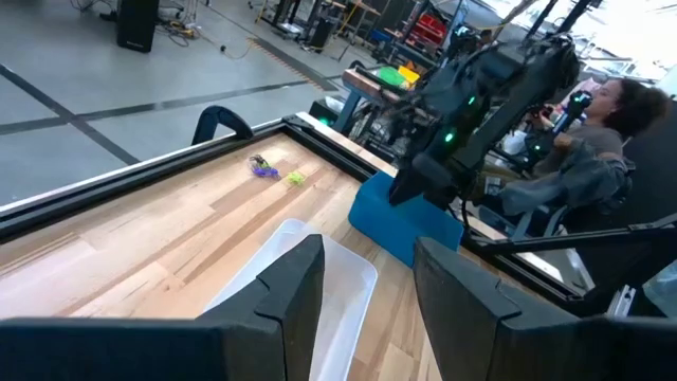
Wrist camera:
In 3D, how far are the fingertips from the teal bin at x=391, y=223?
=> 444 mm.
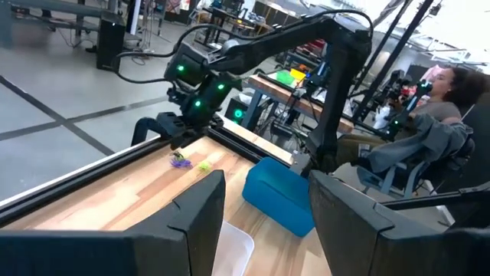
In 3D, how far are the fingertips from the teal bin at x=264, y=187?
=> 433 mm.
